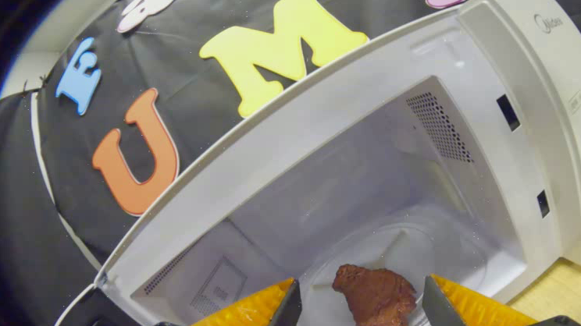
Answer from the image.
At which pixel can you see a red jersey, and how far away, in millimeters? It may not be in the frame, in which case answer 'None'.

None

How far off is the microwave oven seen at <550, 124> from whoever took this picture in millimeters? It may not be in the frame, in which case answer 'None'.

81 millimetres

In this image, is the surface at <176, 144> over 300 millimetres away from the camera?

Yes

